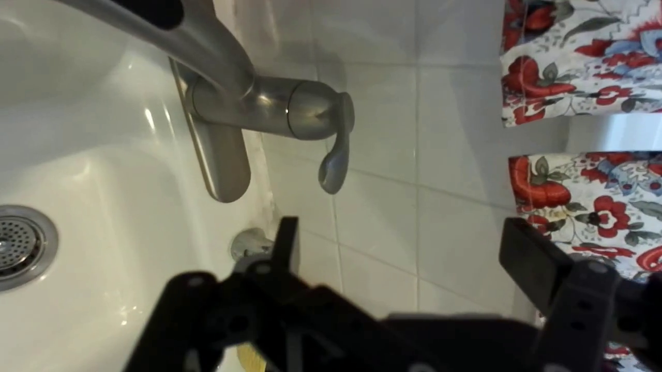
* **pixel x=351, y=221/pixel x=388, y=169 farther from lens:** Pixel x=351, y=221.
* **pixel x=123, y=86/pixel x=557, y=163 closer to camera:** Pixel x=557, y=163.
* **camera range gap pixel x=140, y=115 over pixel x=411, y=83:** 70 millimetres.
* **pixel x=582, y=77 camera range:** 175 millimetres.
